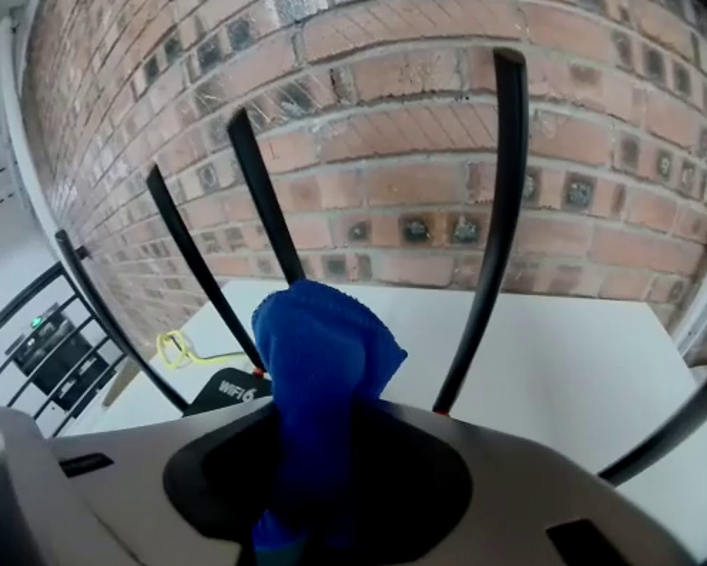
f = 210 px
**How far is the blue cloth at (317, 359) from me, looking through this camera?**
Looks like 90 millimeters.

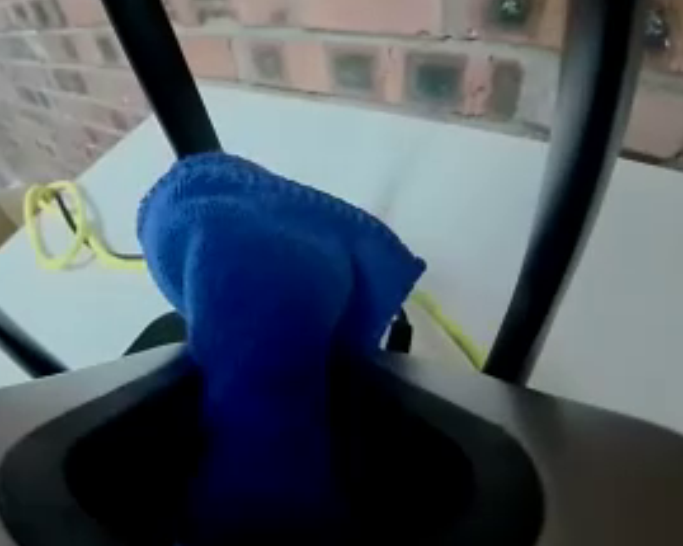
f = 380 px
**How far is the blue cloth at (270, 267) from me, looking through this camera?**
Looks like 95 millimeters.

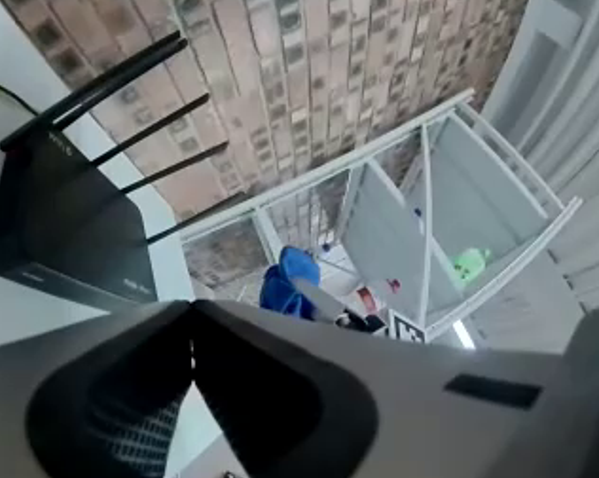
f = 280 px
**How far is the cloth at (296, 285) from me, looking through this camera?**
Looks like 363 millimeters.

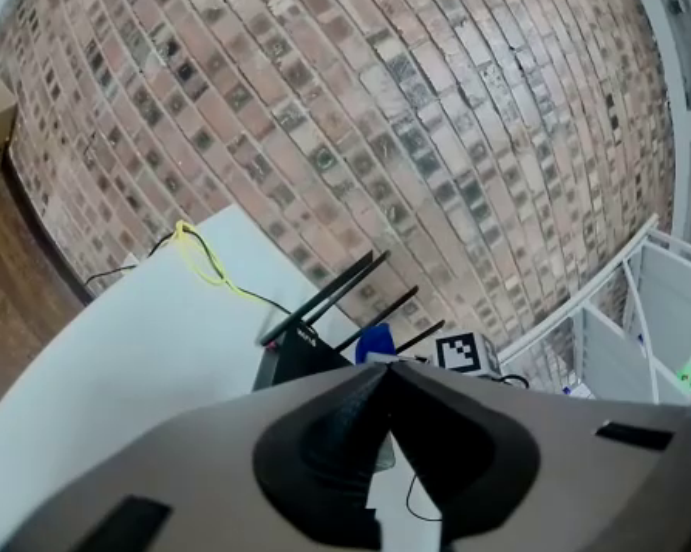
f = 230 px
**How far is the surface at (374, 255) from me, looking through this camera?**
Looks like 578 millimeters.

